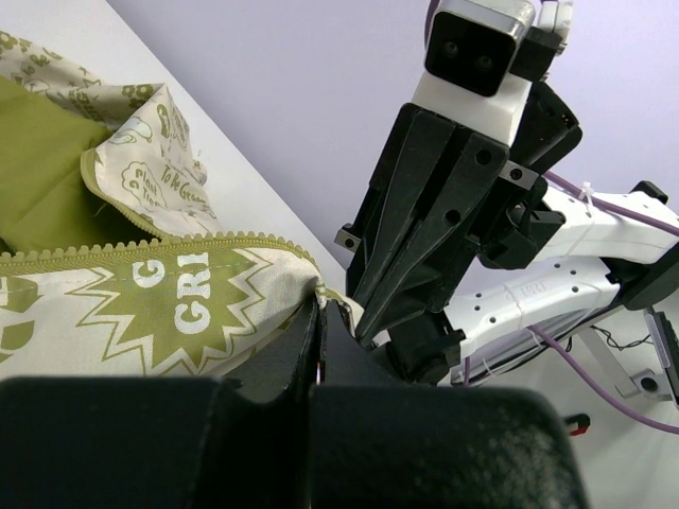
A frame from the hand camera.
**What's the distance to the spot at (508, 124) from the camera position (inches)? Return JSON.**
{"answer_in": 8}

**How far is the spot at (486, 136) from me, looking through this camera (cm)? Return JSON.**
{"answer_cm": 21}

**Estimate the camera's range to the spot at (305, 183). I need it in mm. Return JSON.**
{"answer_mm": 759}

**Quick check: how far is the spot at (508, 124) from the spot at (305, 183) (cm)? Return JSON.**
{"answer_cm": 57}

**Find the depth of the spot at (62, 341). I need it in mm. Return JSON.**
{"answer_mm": 124}

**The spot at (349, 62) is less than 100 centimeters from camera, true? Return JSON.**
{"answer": true}

